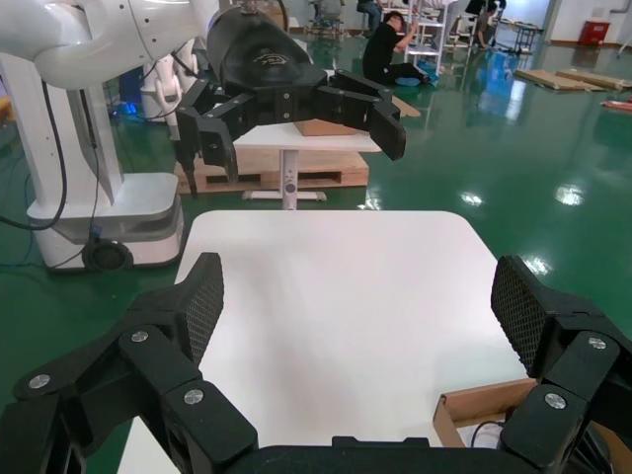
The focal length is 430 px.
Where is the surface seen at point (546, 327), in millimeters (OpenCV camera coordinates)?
(64, 25, 116)

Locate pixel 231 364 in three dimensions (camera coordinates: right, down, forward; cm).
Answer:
(-11.8, 17.9, 60.7)

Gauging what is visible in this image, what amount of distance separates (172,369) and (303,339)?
1.860ft

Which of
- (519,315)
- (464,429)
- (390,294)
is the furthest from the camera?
(390,294)

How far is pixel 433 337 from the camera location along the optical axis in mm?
646

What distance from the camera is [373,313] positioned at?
0.689 metres

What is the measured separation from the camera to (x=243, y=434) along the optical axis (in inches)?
3.01

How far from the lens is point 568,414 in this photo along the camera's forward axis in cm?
7.9

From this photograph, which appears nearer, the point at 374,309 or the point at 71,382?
the point at 71,382

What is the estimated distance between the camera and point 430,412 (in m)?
0.538

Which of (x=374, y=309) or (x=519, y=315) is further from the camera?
(x=374, y=309)

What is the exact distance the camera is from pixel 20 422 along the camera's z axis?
81 mm

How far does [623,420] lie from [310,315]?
23.72 inches

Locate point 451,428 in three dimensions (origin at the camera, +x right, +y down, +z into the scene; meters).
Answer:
(0.156, 0.219, 0.483)

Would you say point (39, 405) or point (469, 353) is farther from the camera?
point (469, 353)

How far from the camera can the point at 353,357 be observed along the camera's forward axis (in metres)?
0.615

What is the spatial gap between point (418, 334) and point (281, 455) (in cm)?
61.3

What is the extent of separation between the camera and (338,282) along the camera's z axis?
75.1 centimetres

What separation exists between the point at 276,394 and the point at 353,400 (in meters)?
0.100

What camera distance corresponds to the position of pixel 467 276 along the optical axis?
0.763 metres

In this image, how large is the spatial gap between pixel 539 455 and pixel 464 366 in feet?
1.877

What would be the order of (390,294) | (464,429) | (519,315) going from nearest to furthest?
1. (519,315)
2. (464,429)
3. (390,294)

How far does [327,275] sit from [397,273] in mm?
127
